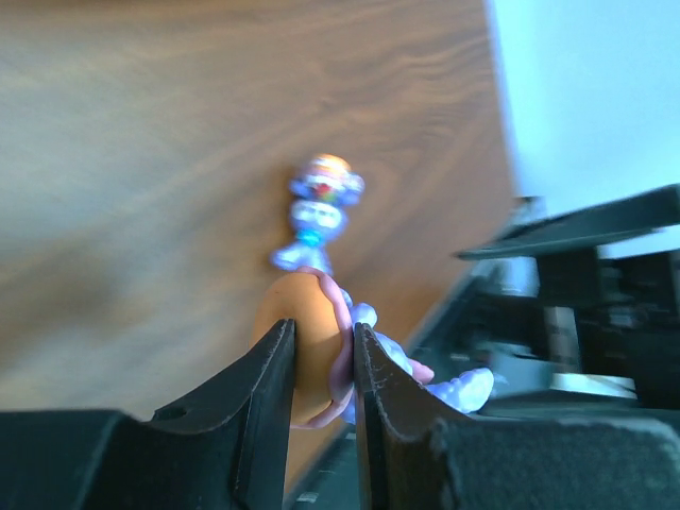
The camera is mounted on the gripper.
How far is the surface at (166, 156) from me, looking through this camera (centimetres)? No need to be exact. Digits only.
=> 24
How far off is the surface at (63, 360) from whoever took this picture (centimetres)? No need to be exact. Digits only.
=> 20
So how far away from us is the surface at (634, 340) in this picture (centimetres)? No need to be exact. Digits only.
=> 24
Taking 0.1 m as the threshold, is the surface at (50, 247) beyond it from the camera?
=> Yes
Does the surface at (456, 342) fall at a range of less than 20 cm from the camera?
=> No
